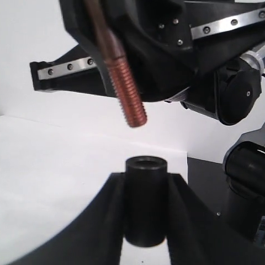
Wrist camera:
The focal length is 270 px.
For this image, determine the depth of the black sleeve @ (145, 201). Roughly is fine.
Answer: 10 cm
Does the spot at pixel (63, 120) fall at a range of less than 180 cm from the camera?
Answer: yes
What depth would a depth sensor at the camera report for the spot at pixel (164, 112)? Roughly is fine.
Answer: 74 cm
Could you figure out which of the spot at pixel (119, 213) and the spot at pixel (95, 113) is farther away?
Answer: the spot at pixel (95, 113)
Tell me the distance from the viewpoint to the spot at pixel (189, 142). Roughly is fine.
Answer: 75 cm
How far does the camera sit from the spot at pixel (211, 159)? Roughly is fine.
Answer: 76 cm
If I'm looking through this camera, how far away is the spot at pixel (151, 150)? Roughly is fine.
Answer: 74 cm
